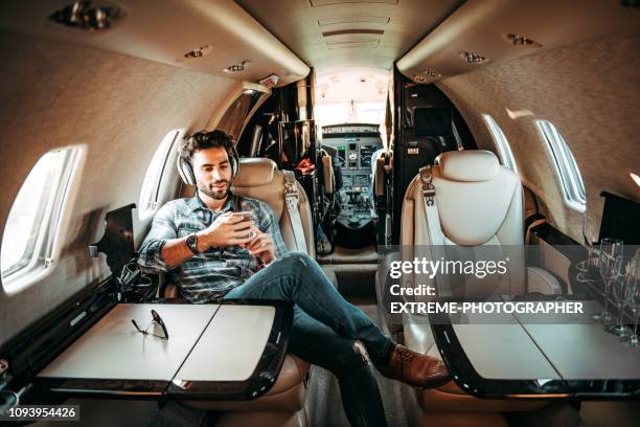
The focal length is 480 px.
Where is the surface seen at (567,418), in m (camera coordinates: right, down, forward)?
(1.33, 1.10, 2.60)

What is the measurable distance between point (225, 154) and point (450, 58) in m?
1.71

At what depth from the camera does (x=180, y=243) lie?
2.36 meters

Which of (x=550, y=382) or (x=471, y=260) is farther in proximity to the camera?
(x=471, y=260)

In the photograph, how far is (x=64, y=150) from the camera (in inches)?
87.7

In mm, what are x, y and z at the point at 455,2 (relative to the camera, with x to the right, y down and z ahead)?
(688, -1071, 2451)

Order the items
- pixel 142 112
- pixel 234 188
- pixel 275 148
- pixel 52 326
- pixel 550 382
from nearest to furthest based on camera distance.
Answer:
pixel 550 382
pixel 52 326
pixel 142 112
pixel 234 188
pixel 275 148

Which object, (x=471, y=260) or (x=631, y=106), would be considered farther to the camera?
(x=471, y=260)

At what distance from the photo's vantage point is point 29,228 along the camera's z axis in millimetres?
2336

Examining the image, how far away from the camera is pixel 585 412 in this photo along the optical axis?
8.29 feet

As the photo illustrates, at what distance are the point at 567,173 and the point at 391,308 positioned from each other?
1689 millimetres

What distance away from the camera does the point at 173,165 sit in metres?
3.70

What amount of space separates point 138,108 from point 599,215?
273 cm

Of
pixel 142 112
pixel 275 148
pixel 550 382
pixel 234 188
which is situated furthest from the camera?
pixel 275 148

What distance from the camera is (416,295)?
2.86 metres

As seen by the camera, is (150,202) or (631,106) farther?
(150,202)

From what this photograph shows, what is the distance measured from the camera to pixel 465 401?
2170mm

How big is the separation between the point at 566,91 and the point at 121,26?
7.17 feet

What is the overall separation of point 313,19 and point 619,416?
2.70 metres

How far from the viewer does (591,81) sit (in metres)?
2.26

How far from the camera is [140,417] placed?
2646 mm

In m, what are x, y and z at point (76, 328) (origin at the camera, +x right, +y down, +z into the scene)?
(-1.08, 0.51, 2.15)

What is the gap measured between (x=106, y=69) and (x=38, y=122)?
1.15 ft
